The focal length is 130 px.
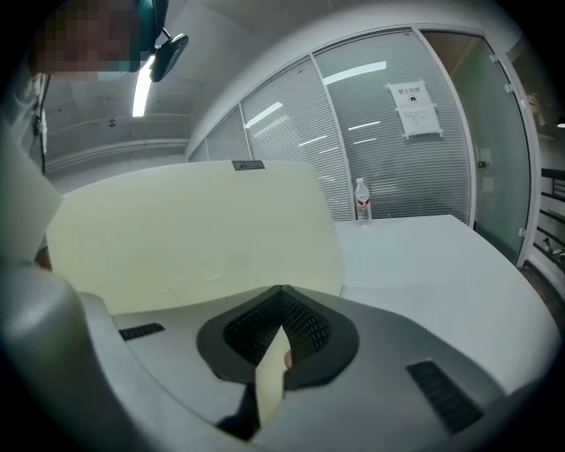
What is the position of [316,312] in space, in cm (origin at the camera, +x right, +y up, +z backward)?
(1.9, -5.1, -6.7)

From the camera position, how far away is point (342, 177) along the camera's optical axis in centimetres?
107.5

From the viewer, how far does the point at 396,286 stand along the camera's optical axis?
220mm

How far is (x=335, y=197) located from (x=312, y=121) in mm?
743

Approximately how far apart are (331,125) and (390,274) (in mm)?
1210

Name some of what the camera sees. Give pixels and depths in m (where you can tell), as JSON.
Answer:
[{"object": "lid", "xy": [193, 237]}, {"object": "bottle", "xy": [362, 200], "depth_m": 0.533}]

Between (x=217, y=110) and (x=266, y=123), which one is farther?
(x=217, y=110)

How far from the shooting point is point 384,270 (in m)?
0.28

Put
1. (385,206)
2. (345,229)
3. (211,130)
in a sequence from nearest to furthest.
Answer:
(345,229) < (385,206) < (211,130)

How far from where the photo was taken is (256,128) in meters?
1.39

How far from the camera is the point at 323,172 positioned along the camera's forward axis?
1.16 metres

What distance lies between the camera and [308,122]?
106.8 centimetres

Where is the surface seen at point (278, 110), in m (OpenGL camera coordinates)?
(-0.057, 1.199, -1.180)

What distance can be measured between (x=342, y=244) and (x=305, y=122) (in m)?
1.20

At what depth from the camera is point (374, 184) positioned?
949mm

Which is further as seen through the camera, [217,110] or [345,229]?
[217,110]

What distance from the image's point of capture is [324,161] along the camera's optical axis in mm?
1117

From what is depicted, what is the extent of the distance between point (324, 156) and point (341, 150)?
0.519 ft
